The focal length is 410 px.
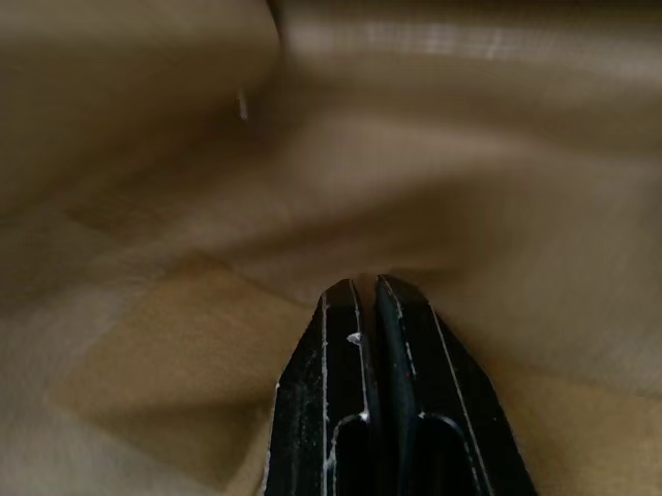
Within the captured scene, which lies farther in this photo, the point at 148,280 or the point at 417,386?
the point at 148,280

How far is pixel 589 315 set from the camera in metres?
0.092

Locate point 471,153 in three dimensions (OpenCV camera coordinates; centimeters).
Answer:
(3.5, -2.3, 9.6)

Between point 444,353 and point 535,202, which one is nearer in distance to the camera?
point 444,353

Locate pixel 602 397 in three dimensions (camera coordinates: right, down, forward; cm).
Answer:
(6.2, 3.3, 8.9)

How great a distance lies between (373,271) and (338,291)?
0.062 feet

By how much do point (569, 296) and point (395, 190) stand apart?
0.156 feet

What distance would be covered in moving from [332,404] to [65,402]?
2.91 inches

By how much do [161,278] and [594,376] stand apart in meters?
0.107

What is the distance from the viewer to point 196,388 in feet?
0.306

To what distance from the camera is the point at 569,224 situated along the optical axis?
0.092 metres

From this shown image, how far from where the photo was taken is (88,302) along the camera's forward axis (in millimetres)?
106

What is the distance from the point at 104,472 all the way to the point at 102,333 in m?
0.033

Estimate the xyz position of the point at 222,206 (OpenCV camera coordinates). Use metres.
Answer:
(-0.028, -0.011, 0.108)

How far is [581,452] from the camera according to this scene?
0.271ft

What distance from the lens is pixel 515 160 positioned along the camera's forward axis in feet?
0.307

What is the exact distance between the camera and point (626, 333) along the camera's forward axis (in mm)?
90

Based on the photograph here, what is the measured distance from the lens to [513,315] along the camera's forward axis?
0.094 m

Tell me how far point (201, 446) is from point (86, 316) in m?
0.048

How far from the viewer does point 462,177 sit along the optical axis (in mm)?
97

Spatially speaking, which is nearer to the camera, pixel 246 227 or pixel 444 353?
pixel 444 353
